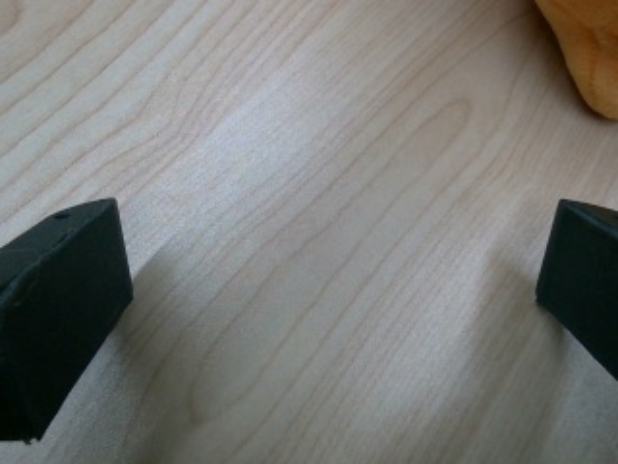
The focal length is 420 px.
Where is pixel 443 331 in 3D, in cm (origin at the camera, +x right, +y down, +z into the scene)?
(3.0, 2.2, 9.3)

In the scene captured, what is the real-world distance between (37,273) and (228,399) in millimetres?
46

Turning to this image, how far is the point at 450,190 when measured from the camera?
0.11 meters

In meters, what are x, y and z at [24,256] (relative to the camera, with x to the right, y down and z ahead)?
(-0.042, 0.004, 0.061)

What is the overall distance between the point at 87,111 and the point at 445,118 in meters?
0.10

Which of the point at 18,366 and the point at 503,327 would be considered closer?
the point at 18,366

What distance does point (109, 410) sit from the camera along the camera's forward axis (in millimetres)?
86

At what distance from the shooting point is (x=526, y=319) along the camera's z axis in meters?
0.09

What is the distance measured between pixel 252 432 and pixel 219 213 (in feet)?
0.16

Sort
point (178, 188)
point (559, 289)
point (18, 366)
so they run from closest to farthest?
point (18, 366) → point (559, 289) → point (178, 188)

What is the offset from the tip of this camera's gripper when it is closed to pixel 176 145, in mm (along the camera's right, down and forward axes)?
(-39, -18, 1)

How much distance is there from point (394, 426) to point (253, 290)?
0.04m

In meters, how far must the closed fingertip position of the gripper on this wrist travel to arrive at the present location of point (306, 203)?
0.007

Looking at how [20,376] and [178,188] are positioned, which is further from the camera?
[178,188]

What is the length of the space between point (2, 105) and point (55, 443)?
89 millimetres

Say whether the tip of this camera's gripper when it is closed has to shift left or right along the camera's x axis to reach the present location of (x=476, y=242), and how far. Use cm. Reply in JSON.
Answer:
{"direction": "right", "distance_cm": 3.5}

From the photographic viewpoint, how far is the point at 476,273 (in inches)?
3.84

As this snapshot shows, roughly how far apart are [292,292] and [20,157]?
0.259ft

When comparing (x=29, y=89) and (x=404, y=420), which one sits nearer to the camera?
(x=404, y=420)

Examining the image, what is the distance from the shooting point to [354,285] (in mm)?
96

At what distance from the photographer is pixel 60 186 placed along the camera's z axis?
0.10m

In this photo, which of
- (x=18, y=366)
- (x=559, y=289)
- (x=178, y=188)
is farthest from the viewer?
(x=178, y=188)

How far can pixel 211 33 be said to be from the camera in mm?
123

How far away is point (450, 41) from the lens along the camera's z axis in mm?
124

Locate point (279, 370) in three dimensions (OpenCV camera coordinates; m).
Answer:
(-0.006, 0.029, 0.089)

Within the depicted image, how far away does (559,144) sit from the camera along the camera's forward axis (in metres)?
0.11

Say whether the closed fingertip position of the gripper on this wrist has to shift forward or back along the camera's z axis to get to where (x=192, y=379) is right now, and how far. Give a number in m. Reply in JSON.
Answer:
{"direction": "back", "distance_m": 0.019}
